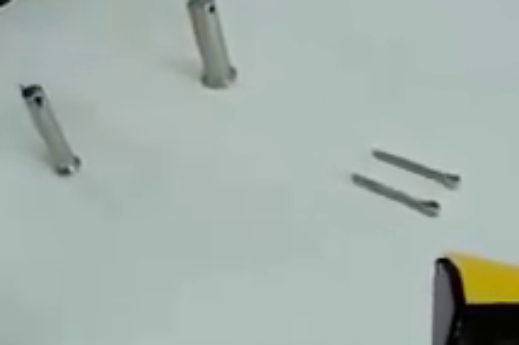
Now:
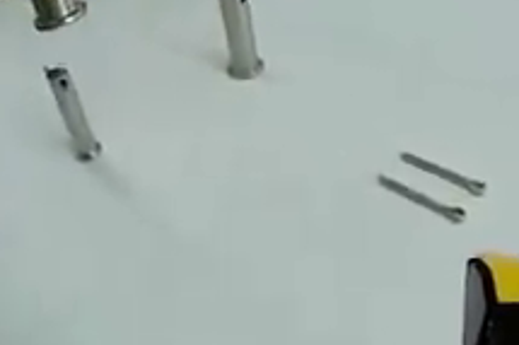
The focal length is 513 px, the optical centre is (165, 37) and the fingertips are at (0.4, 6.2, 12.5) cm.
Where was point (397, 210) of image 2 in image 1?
[371, 207]
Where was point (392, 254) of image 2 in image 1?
[365, 255]
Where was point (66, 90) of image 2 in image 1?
[41, 107]
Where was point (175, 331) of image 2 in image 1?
[154, 335]
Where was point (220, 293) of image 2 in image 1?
[198, 296]
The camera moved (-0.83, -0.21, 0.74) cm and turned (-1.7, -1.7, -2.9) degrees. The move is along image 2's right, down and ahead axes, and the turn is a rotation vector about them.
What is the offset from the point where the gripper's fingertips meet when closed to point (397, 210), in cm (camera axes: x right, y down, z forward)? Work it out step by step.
In image 1: (371, 207)
Lens distortion: too large to triangulate
Estimated depth ≈ 22.2 cm
Right of the camera ≈ 11.3 cm
Down from the camera ≈ 8.4 cm
From the fingertips = (right, down, depth) - fingertips = (11.3, 8.4, 22.2) - (0.4, 6.2, 12.5) = (10.9, 2.2, 9.7) cm
Would the fingertips close on that exact spot? no
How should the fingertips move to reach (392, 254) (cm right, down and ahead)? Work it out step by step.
In image 1: (365, 255)
Lens distortion: too large to triangulate
Estimated depth ≈ 20.1 cm
Right of the camera ≈ 10.2 cm
Down from the camera ≈ 9.8 cm
From the fingertips = (right, down, depth) - fingertips = (10.2, 9.8, 20.1) - (0.4, 6.2, 12.5) = (9.8, 3.6, 7.6) cm
Would the fingertips close on that exact spot? no
